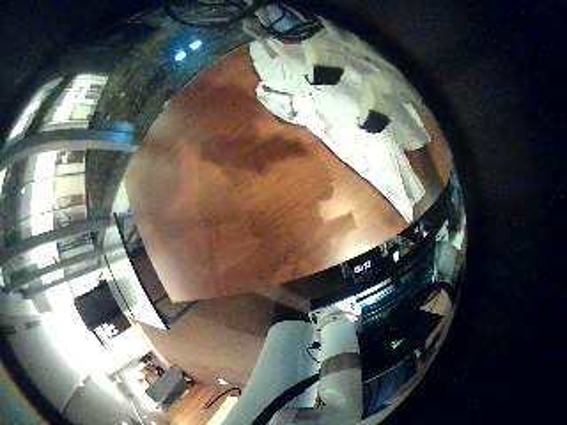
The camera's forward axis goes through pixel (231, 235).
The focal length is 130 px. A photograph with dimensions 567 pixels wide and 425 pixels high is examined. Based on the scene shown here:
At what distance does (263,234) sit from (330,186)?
15.0 centimetres

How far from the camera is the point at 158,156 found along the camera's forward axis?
34.3cm

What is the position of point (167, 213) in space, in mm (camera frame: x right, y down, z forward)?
(-188, -67, 370)

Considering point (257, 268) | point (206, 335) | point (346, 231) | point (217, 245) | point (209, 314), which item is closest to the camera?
point (346, 231)

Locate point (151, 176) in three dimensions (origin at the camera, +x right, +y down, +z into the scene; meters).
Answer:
(-0.261, -0.197, 0.375)

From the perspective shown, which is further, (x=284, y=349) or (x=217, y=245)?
(x=284, y=349)

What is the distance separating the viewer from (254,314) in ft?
3.951

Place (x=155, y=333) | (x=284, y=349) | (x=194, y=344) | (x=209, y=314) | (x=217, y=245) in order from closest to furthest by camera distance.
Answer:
(x=217, y=245) → (x=284, y=349) → (x=209, y=314) → (x=194, y=344) → (x=155, y=333)

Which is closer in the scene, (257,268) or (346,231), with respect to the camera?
(346,231)

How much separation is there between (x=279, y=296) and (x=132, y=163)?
1.329 meters

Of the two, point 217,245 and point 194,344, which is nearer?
point 217,245

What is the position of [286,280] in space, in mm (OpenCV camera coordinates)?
(114, 93, 252)

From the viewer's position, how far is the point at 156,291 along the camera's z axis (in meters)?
2.010

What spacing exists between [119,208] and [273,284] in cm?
158.0

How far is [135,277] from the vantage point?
25.57 inches

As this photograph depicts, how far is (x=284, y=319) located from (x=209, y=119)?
4.537 feet

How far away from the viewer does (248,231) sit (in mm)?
267

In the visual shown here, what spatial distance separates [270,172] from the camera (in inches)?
8.74

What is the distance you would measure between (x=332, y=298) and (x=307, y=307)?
89.2 cm

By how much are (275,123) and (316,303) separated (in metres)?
0.433

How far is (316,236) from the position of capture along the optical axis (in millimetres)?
210

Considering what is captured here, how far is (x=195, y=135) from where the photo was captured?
0.271 metres

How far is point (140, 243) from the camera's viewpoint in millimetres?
1841
